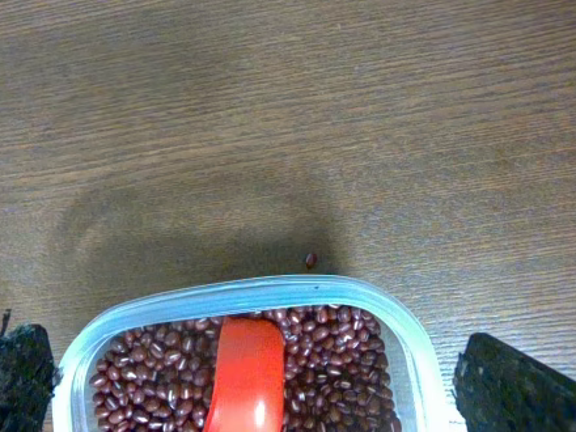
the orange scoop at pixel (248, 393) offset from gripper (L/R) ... 0.006 m to the left.
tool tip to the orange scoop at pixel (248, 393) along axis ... 0.056 m.
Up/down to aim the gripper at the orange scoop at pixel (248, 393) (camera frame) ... Down.
